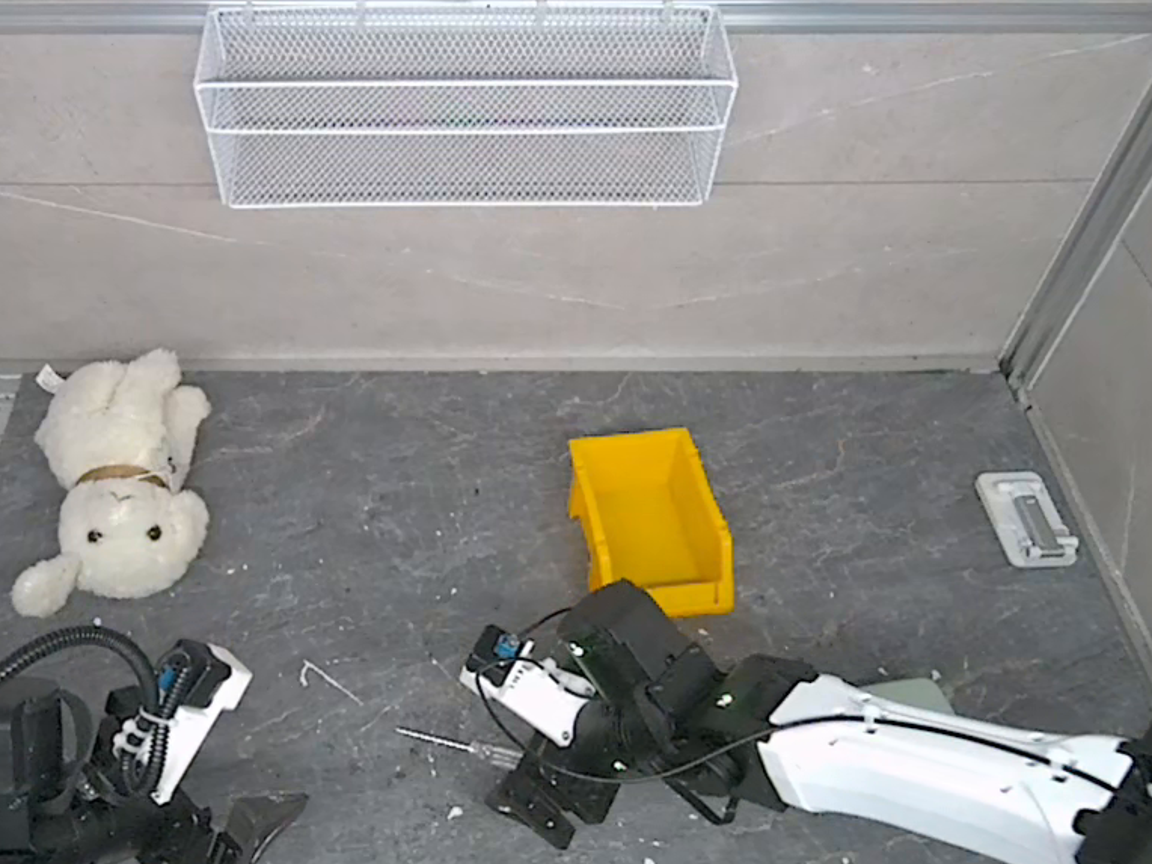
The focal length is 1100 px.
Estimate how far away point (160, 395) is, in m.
1.068
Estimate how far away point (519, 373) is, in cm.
124.0
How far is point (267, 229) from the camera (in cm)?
112.6
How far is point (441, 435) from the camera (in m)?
1.174
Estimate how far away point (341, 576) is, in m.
1.056
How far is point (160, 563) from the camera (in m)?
1.011
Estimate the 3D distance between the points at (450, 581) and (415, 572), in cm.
3.6
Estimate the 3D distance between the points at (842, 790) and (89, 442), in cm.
74.5
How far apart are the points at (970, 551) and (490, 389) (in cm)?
51.5
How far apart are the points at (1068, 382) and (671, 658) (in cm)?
79.0
